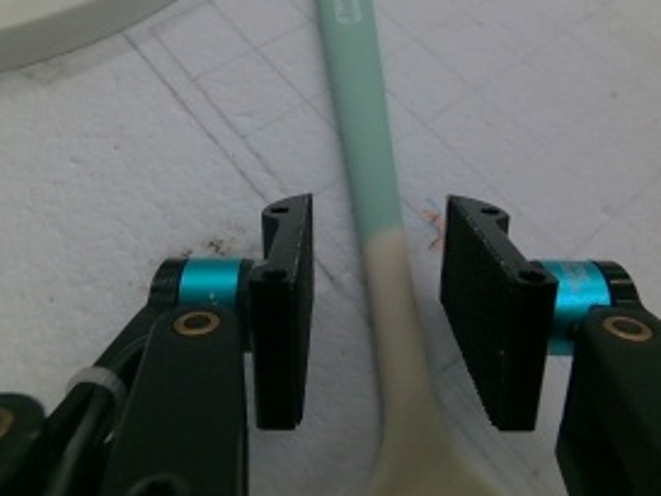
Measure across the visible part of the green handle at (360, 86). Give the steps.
Physical span ≈ 1.3 cm
Edge pixels: (332, 90), (382, 83)
Apparent span = √((382 - 332)² + (90 - 83)²) = 50 px
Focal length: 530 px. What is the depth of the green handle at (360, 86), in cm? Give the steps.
Distance from the camera = focal length × physical span / apparent span = 530 × 1.3 / 50 = 13.8 cm
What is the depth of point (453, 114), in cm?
13.8
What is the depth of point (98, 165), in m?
0.125
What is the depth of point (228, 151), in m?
0.129
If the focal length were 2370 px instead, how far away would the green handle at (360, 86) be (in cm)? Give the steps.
Distance from the camera = focal length × physical span / apparent span = 2370 × 1.3 / 50 = 61.6 cm
